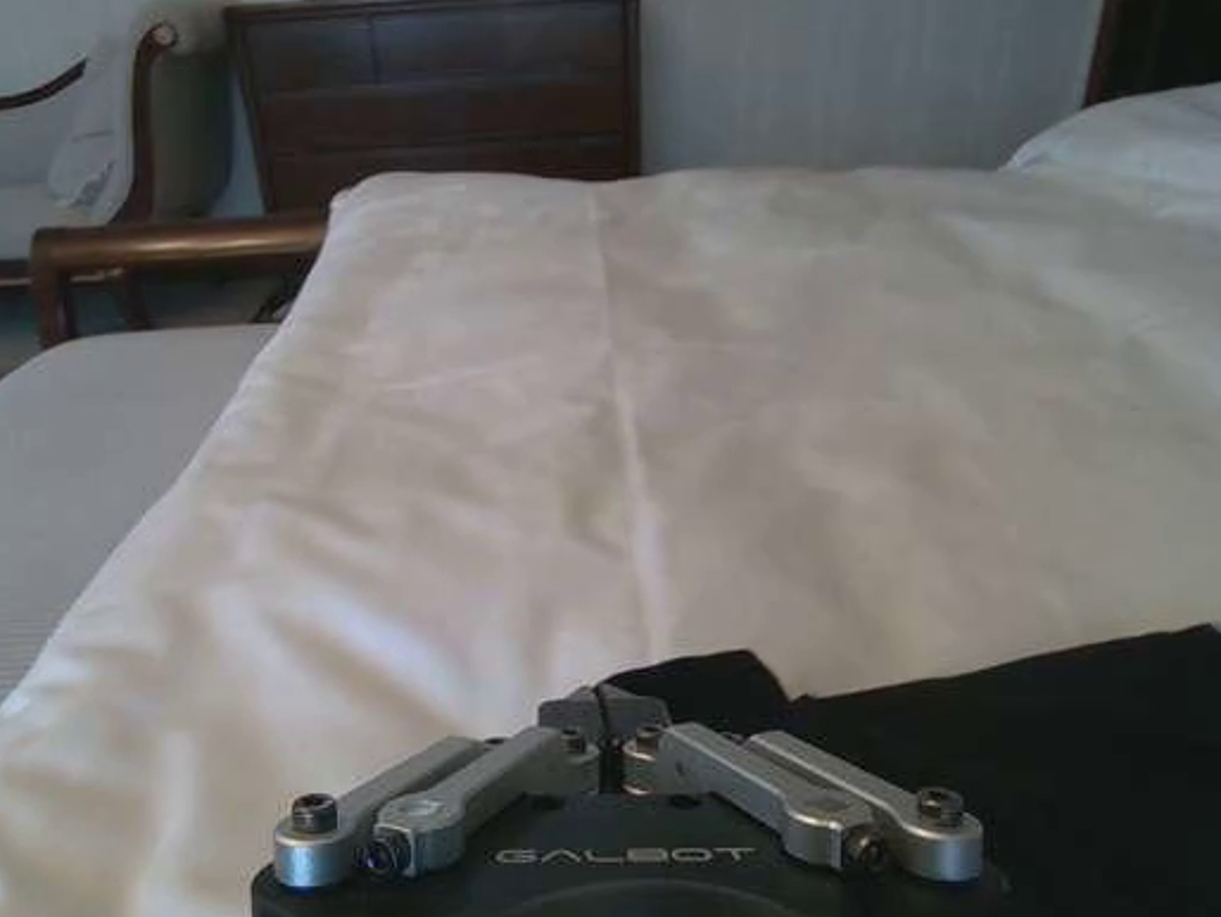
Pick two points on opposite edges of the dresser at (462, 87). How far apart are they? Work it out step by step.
Physical size ~ 113.1 cm
Edge pixels: (247, 110), (637, 70)
Size in the image = sqrt((637 - 247)**2 + (110 - 70)**2) = 392 px
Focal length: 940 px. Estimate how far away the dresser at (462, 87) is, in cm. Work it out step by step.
Depth = focal length * physical size / size in the image = 940 * 113.1 / 392 = 271.2 cm
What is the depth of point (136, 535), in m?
0.516
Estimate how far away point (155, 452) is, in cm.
102.1
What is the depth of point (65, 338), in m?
1.423
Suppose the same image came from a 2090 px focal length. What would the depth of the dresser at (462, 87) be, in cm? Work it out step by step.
Depth = focal length * physical size / size in the image = 2090 * 113.1 / 392 = 603.0 cm
